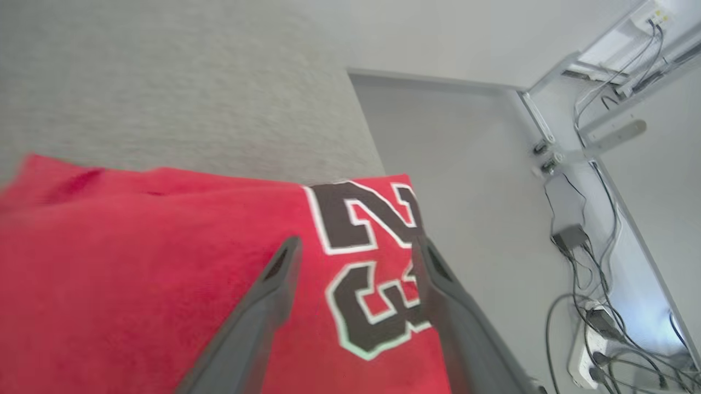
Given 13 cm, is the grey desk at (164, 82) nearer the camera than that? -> no
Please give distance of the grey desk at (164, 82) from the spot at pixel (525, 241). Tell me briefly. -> 84.2 cm or so.
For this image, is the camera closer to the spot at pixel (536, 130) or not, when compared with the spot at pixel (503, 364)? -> no
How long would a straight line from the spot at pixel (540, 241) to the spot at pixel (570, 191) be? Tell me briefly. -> Looks like 28.7 cm.
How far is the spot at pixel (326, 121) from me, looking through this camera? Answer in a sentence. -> The spot at pixel (326, 121) sits about 25.5 cm away.
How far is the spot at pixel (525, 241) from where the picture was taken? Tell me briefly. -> About 73.2 cm.
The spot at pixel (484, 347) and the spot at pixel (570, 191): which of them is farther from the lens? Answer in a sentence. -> The spot at pixel (570, 191) is deeper.
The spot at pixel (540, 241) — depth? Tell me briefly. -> Somewhere near 75.2 cm.
